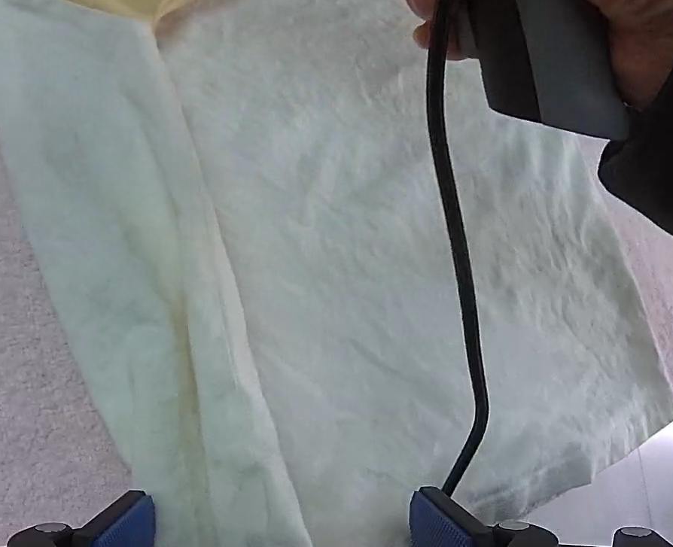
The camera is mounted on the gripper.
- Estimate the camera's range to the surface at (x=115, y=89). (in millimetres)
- ~186 mm
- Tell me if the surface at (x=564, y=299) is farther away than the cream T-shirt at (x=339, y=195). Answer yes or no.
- yes
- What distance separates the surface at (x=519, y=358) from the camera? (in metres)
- ~0.229 m
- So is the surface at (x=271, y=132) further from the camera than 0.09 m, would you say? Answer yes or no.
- yes
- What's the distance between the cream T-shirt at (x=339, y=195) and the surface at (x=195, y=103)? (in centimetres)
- ~6.5 cm
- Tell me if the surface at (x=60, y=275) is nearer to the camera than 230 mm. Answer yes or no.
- yes
